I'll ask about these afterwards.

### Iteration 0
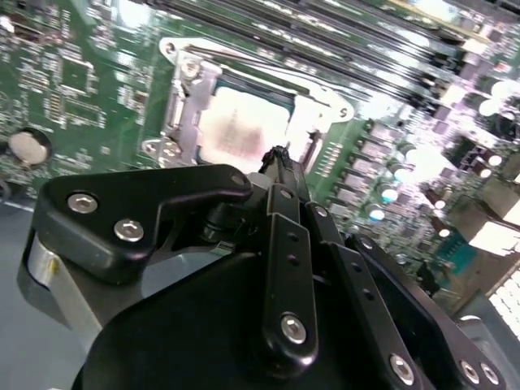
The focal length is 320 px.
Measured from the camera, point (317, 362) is 0.068 metres away.
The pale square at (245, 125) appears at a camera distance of 0.170 metres.
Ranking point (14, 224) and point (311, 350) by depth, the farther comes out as point (14, 224).

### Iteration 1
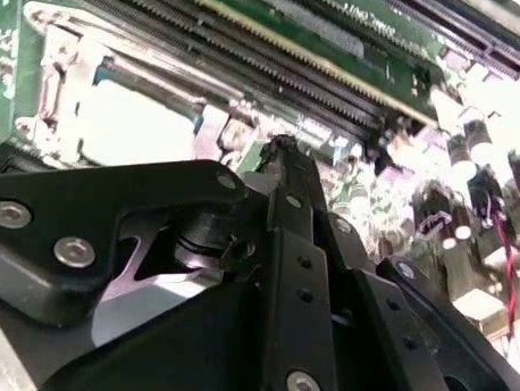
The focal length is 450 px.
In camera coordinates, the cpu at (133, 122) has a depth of 0.174 metres.
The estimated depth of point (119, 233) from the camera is 0.083 metres.
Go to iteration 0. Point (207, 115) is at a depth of 0.169 metres.
